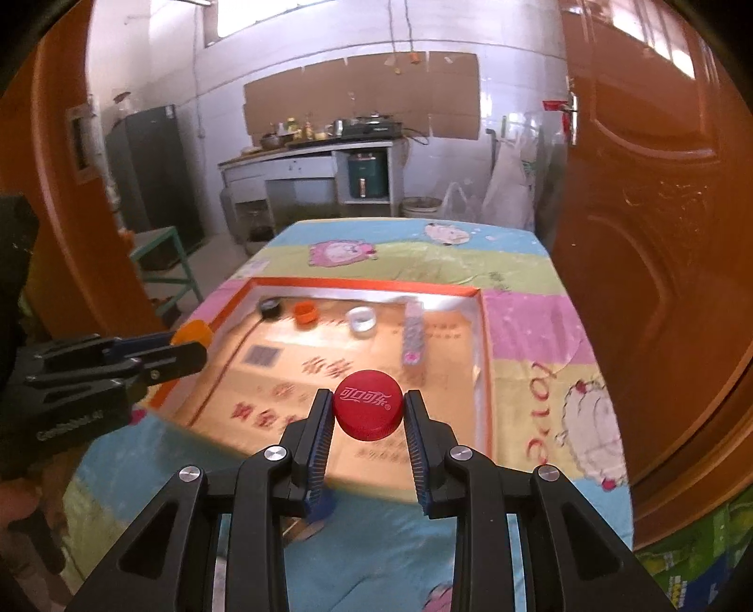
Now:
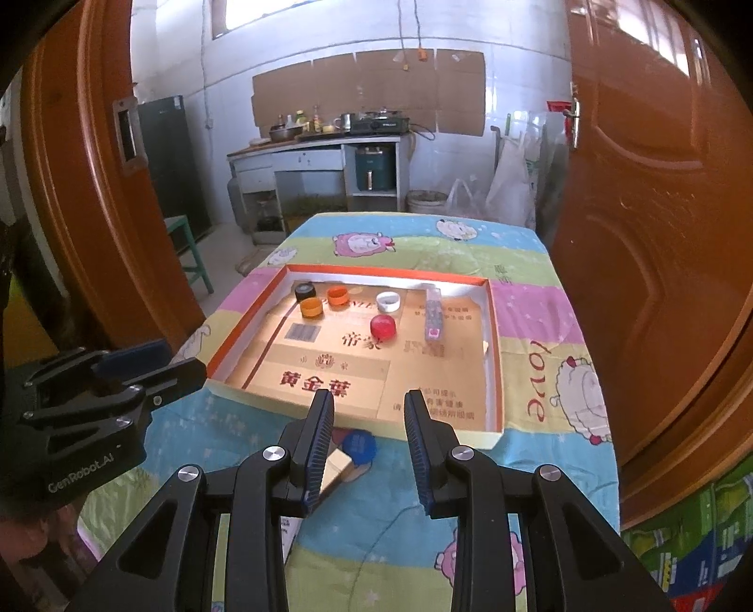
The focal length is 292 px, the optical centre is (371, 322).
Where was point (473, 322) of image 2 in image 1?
[462, 341]
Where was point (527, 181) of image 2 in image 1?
[525, 183]
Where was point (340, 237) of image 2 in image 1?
[318, 246]
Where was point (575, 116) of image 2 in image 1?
[573, 110]
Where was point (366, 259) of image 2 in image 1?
[343, 269]
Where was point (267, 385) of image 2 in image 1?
[217, 419]
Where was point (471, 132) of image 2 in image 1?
[466, 136]
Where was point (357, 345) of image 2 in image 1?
[321, 372]
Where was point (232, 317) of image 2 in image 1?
hidden
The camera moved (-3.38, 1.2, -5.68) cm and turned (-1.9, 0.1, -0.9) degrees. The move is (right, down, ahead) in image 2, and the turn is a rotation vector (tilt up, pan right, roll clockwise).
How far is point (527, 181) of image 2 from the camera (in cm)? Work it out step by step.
Match in image 1: (525, 183)
Lens distortion: too large to triangulate
Depth ≈ 112.5 cm
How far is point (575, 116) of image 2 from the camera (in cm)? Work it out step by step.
Match in image 1: (573, 110)
Lens distortion: too large to triangulate
Depth ≈ 57.1 cm
